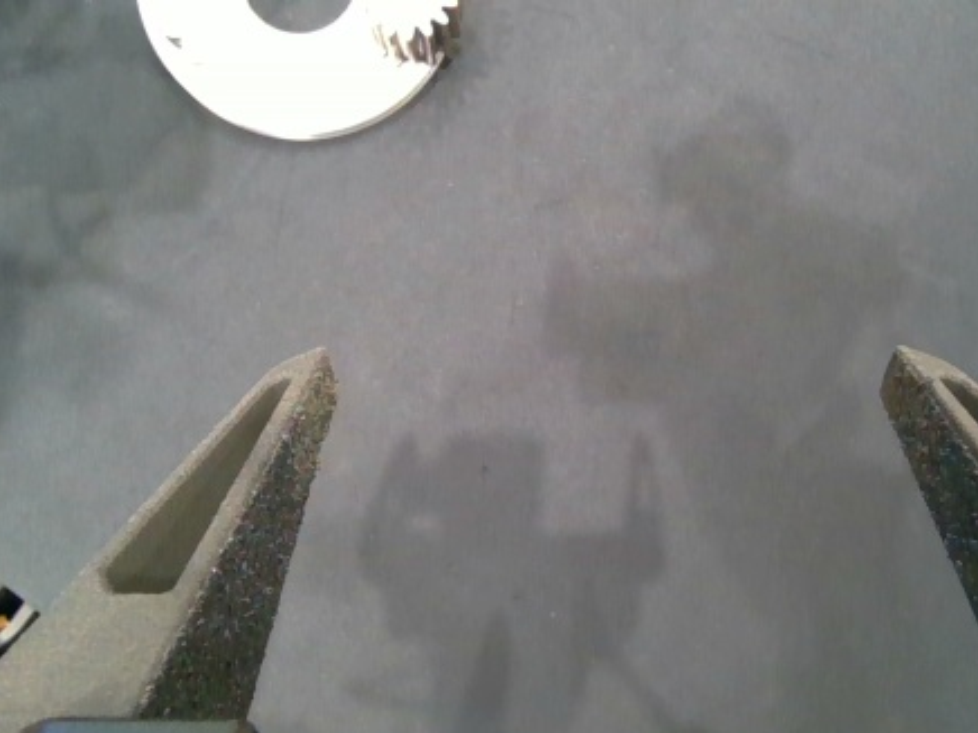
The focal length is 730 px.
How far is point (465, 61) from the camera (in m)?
0.325
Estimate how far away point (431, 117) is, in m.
0.323
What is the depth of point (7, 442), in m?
0.309
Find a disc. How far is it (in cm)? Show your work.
Position in the image: (297, 79)
Opposite edges: (167, 70), (438, 70)
Apparent size = 438 − 167 = 271 px
True size ≈ 11.5 cm
Distance = focal length × true size / apparent size = 730 × 11.5 / 271 = 31.0 cm
